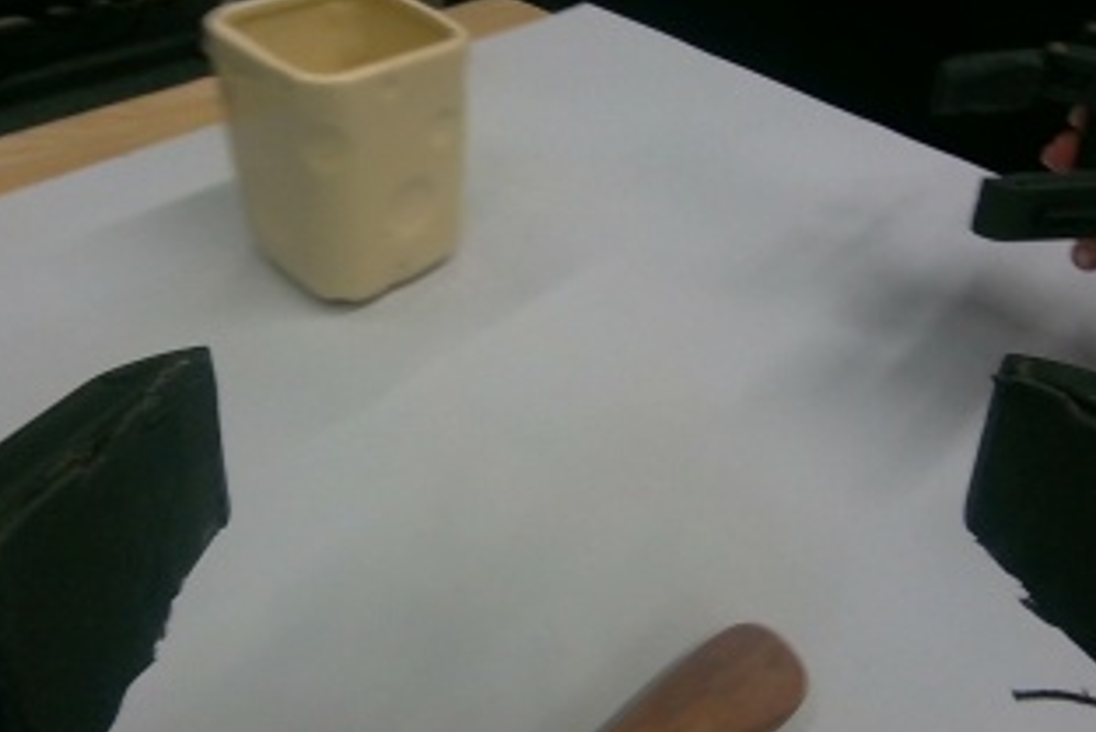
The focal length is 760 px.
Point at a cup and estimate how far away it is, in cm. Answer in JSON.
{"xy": [341, 197], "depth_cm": 30.0}
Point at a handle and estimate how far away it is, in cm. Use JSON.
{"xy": [723, 698], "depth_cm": 21.6}
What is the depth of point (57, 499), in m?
0.061
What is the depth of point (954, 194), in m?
0.468
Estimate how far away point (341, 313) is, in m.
0.346
